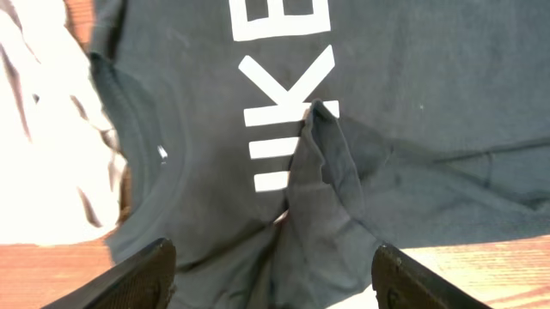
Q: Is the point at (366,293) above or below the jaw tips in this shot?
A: below
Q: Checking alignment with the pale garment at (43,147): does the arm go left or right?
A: left
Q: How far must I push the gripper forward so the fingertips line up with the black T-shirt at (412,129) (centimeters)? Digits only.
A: 15.9
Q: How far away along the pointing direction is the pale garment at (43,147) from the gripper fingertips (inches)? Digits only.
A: 5.7
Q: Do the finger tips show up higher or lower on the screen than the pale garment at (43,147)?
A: lower
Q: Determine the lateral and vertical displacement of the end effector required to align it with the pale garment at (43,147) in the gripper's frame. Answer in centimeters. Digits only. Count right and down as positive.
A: (-19.9, 2.5)
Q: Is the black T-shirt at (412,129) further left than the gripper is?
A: nope
